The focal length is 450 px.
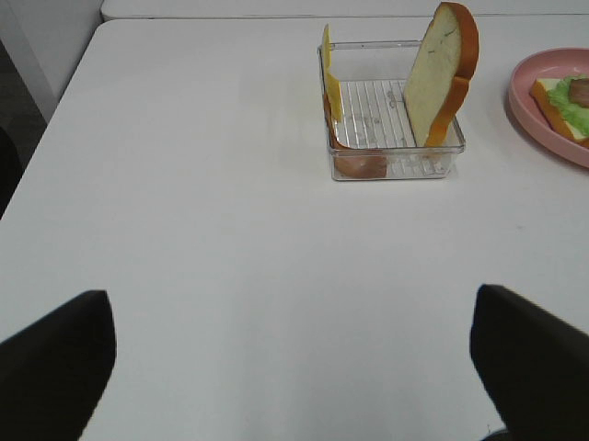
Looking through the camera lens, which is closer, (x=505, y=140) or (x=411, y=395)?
(x=411, y=395)

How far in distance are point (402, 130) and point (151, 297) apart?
0.33 metres

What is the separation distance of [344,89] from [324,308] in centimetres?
30.6

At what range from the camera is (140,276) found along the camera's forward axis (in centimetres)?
40.3

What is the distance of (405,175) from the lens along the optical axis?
474 mm

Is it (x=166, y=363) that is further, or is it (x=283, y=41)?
(x=283, y=41)

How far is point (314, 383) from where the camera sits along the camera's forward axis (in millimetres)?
343

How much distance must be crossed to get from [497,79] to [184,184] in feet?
1.37

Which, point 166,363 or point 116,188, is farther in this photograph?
point 116,188

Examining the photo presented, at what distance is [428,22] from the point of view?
0.68 metres

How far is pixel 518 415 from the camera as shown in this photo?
4.00 inches

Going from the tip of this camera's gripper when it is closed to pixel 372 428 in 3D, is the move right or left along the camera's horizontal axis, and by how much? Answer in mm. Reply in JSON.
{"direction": "right", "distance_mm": 56}

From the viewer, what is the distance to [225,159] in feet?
1.64

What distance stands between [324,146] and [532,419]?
43.0 cm

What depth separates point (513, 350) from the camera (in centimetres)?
10.2

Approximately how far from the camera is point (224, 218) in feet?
1.46

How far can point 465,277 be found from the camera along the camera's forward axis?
402 millimetres

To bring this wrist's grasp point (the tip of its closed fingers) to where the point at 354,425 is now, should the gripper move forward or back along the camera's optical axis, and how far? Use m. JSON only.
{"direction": "forward", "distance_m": 0.203}

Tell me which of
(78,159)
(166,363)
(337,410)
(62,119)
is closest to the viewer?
(337,410)

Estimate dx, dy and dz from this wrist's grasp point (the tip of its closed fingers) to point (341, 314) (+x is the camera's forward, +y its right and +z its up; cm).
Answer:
(25.8, 4.1, -6.4)

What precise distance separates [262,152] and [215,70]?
170 mm

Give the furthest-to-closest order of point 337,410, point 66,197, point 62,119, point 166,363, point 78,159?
point 62,119 > point 78,159 > point 66,197 > point 166,363 > point 337,410

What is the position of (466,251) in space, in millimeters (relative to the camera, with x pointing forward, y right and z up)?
(420, 160, -47)

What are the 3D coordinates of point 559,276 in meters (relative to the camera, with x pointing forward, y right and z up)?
(0.402, 0.234, -0.067)

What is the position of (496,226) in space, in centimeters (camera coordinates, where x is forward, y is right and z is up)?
(43.8, 19.5, -2.5)

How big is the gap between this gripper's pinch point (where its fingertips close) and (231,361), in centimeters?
25.6

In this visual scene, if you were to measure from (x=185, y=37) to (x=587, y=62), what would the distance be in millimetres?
538
